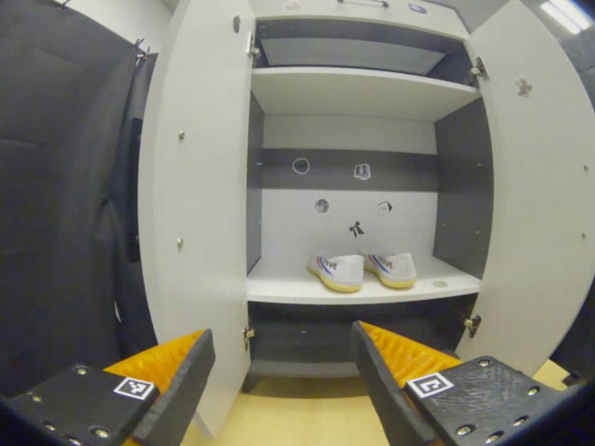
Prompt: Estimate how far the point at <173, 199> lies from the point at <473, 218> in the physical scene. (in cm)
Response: They're about 63.9 centimeters apart.

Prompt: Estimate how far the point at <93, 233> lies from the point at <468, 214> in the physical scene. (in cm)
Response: They're about 135.2 centimeters apart.

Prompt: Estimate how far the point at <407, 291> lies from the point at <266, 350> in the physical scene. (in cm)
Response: They're about 43.8 centimeters apart.

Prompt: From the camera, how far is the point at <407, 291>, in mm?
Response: Maybe 497 millimeters.

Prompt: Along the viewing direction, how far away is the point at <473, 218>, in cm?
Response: 53.2 centimeters or so.

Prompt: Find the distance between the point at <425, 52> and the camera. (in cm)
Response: Its depth is about 50.4 centimeters.

